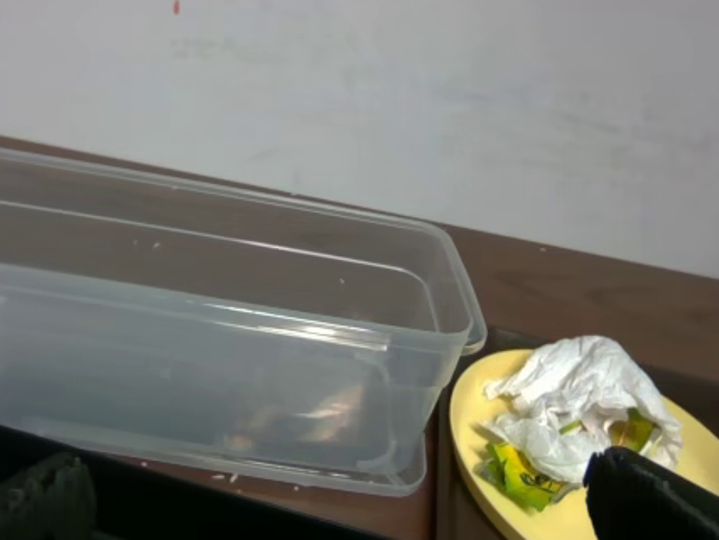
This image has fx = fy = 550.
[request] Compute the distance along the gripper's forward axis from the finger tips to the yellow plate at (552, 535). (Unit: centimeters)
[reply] Along the gripper's pointing direction, the yellow plate lies ahead of the fingertips by 12.7 centimetres.
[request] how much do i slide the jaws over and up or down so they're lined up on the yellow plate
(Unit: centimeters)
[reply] Getting the TCP in line with the yellow plate takes 11.3 centimetres to the right and 16.9 centimetres down.
